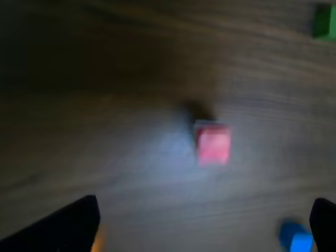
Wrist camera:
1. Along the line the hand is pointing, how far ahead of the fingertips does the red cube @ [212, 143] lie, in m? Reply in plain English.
Depth-wise, along the approach, the red cube @ [212, 143] lies in front of the fingers by 0.097 m.
